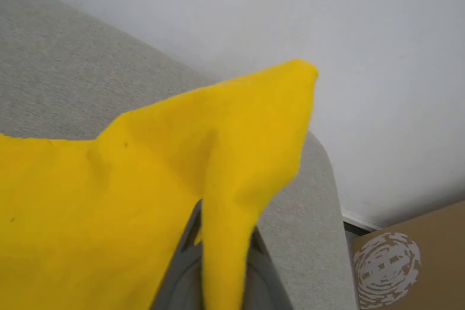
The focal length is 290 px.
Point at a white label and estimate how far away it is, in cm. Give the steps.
Pixel: (387, 259)
Endpoints: (383, 234), (393, 301)
Size in pixels = √((393 - 383)² + (301 - 234)²) = 68 px
Actual size ≈ 17.2 cm
Depth = focal length · actual size / size in pixels = 290 · 17.2 / 68 = 73.4 cm
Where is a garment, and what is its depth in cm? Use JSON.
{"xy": [37, 228], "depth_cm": 17.0}
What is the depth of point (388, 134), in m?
0.601
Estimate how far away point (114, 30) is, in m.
0.354
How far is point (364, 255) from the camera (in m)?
0.831
